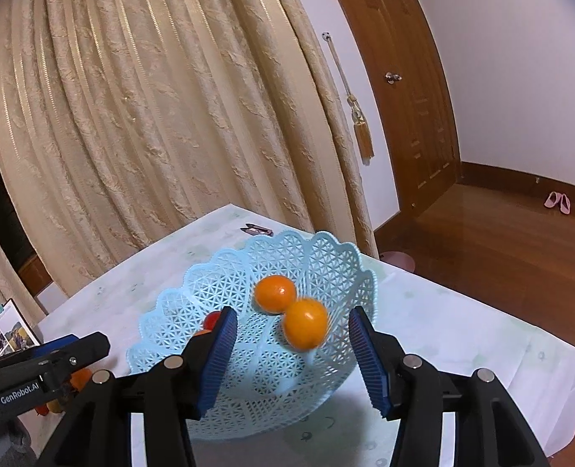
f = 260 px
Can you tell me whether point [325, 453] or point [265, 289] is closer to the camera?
point [325, 453]
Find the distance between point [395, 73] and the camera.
1250 mm
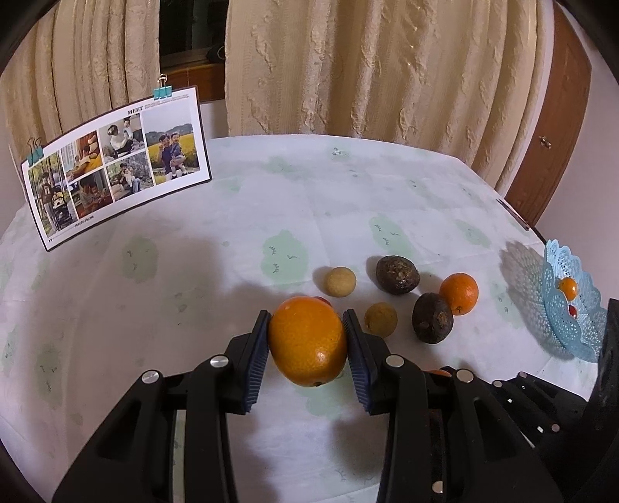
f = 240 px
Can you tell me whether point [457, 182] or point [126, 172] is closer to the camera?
point [126, 172]
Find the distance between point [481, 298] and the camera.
205 mm
